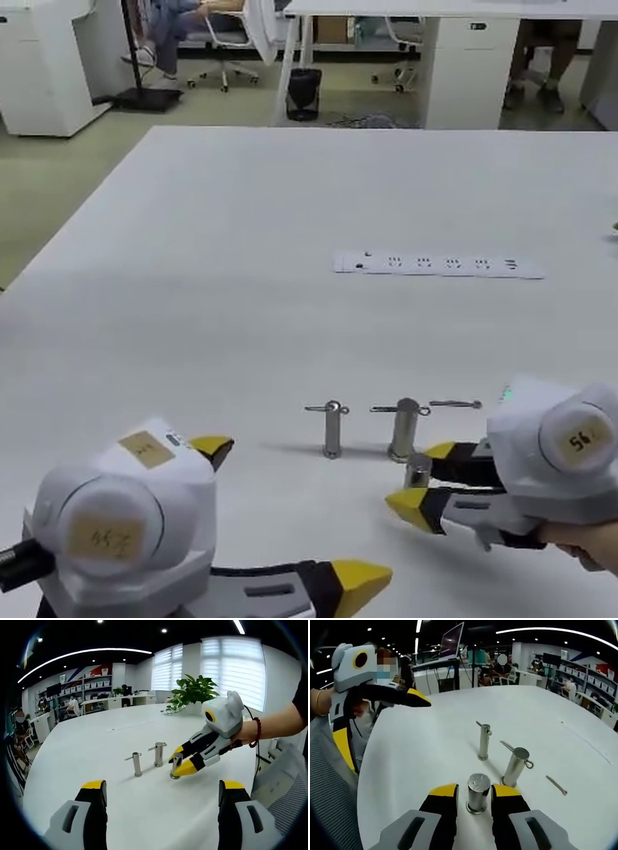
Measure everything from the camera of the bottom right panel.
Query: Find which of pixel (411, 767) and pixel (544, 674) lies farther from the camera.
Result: pixel (544, 674)
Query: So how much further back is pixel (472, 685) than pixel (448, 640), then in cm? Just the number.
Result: 124.7
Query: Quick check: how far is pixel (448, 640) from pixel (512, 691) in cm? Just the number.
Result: 56.0
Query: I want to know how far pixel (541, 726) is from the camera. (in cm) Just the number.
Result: 26.7
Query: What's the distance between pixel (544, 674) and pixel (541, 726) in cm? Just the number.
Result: 423.4
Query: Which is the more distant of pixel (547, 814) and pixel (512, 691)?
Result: pixel (512, 691)
